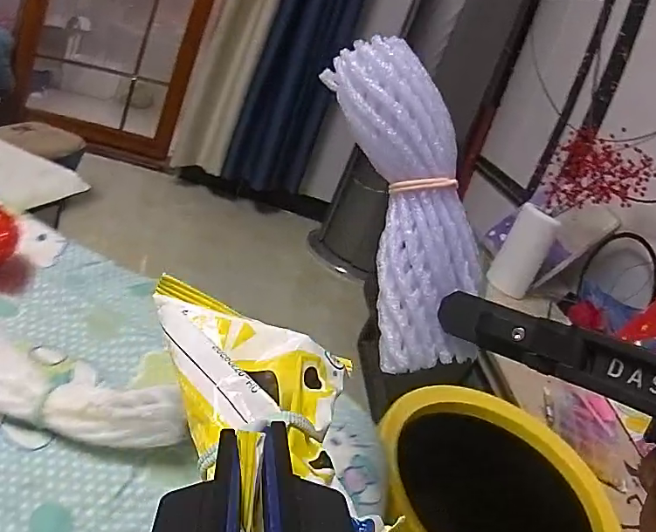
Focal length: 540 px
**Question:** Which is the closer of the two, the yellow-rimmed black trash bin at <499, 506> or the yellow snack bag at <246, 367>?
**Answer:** the yellow snack bag

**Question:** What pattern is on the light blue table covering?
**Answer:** Small white dots with larger cartoon-like shapes

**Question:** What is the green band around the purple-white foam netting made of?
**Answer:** The band is pinkish-tan, not green; it looks like rubber.

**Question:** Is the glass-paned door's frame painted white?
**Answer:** No, it's brown.

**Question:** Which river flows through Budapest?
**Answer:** The Danube flows through Budapest.

